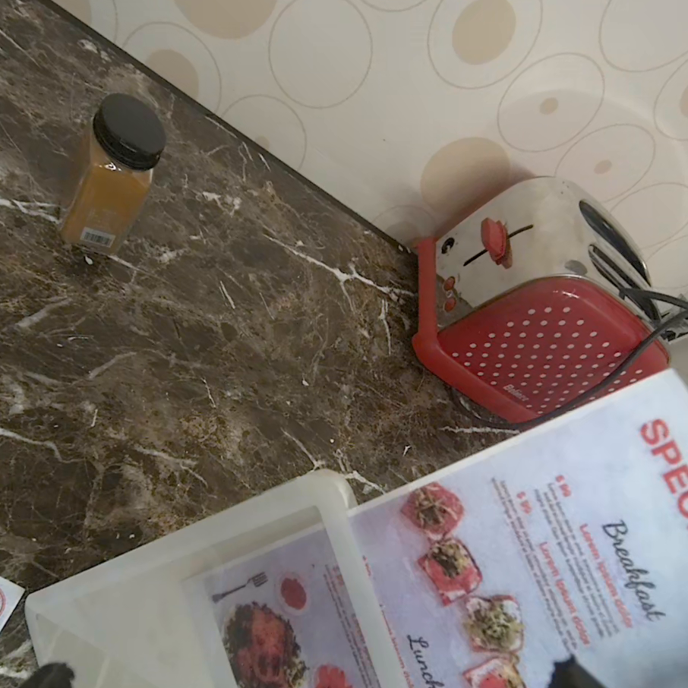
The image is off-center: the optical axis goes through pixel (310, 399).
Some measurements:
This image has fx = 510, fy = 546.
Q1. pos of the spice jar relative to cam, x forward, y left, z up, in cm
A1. [31.1, 11.2, 14.9]

